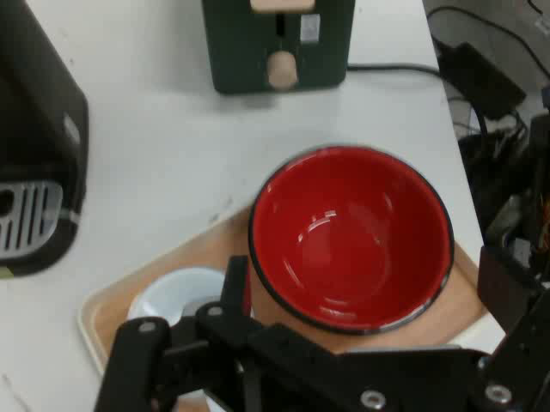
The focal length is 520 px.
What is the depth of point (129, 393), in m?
0.10
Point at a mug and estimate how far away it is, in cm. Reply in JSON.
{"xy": [175, 296], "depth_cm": 41.3}
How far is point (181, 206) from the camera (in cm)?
47.6
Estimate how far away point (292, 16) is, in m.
0.44
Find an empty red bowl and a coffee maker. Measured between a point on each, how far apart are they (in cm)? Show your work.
Empty red bowl: at (350, 236), depth ≈ 45.1 cm
Coffee maker: at (39, 154), depth ≈ 44.4 cm
Difference across the image ≈ 27.3 cm
Depth difference = 45.1 - 44.4 = 0.7 cm
Straight-line distance = √(difference across the image² + depth difference²) = √(27.3² + 0.7²) = 27.3 cm
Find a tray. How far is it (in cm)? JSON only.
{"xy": [106, 309], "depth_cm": 43.3}
